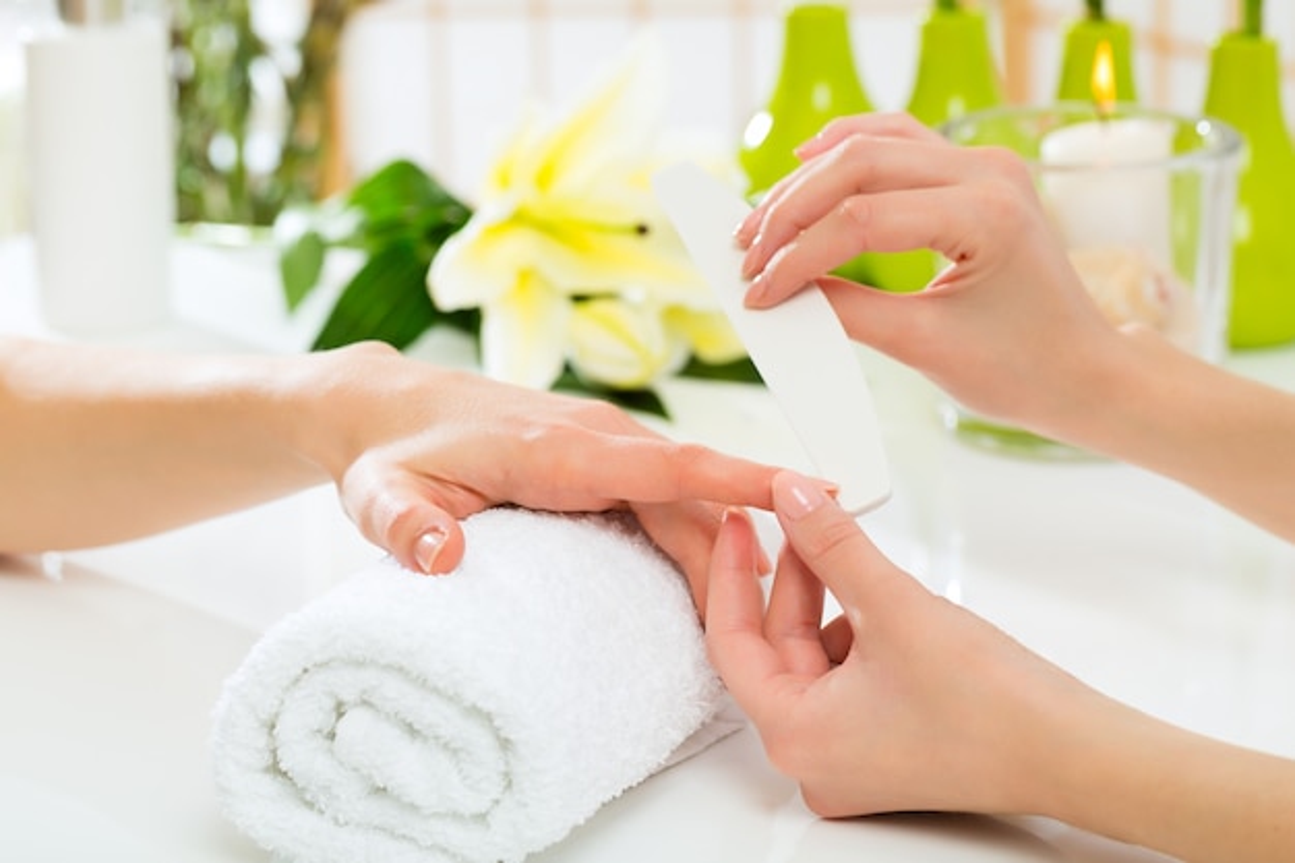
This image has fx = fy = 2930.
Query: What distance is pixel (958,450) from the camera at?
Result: 1.26 metres
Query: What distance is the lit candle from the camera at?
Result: 1.23 metres
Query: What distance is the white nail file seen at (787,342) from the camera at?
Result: 1.04 metres
